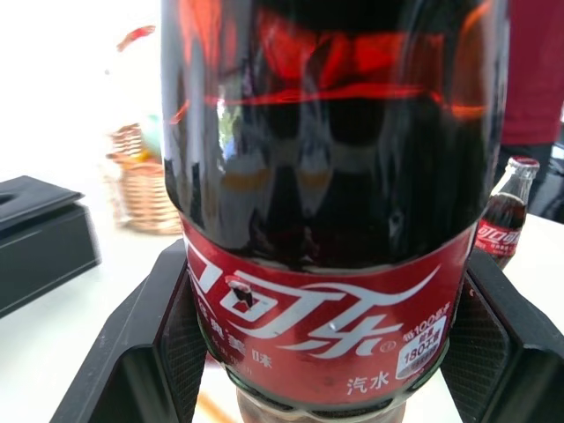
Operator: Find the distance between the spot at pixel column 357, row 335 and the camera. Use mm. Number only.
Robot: 55
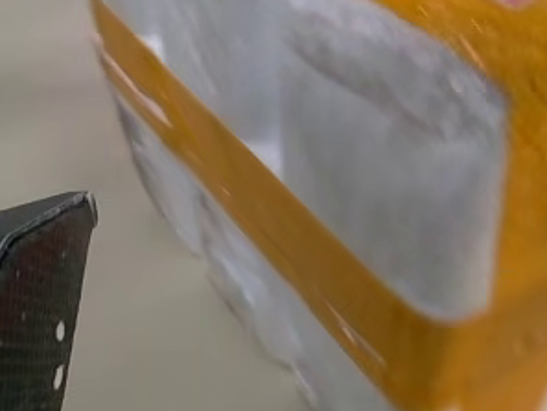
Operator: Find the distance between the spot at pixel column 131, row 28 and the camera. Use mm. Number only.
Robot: 292
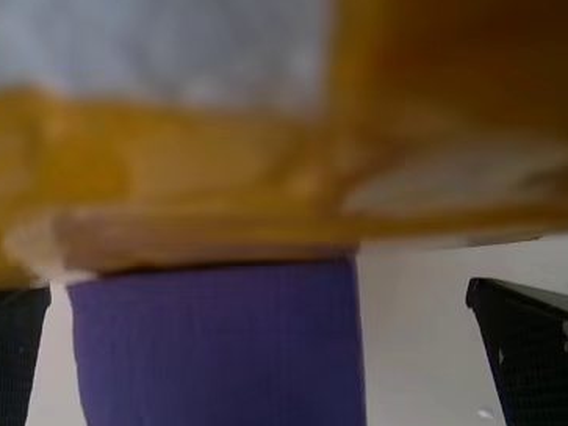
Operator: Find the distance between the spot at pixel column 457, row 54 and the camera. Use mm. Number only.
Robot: 40
